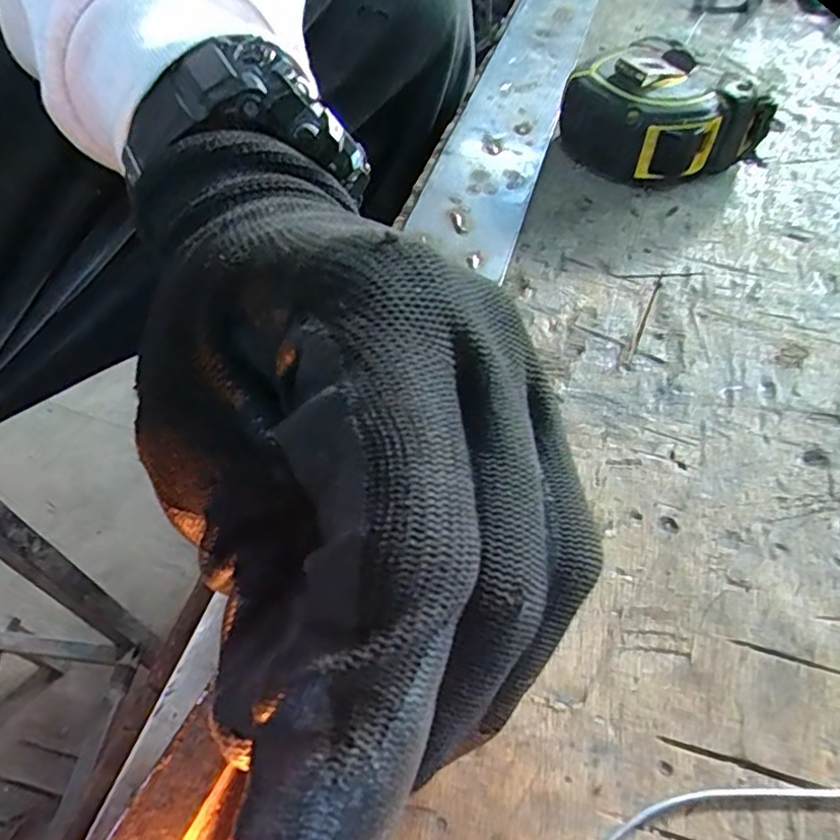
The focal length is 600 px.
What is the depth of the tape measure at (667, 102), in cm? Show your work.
Edge pixels: (560, 110), (776, 110)
True span ≈ 9.8 cm
Apparent span = 776 - 560 = 216 px
Distance = focal length · true span / apparent span = 600 · 9.8 / 216 = 27.2 cm
